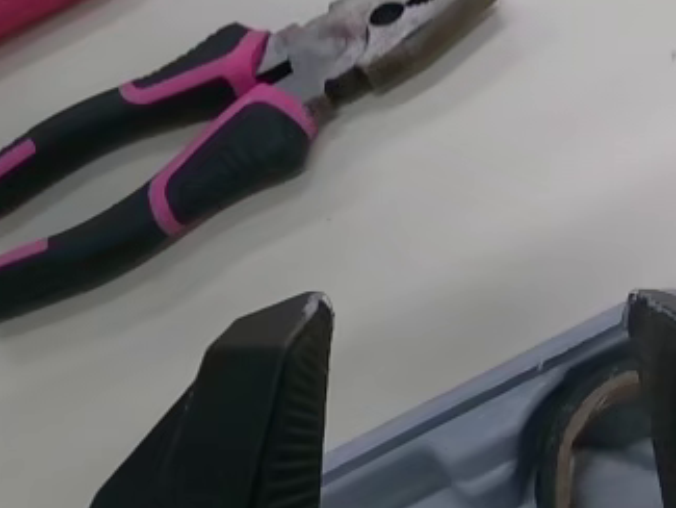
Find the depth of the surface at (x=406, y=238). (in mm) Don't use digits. one hundred eighty-five millimetres
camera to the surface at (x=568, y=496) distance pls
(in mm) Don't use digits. one hundred thirty-six millimetres
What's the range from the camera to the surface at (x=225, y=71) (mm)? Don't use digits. two hundred six millimetres
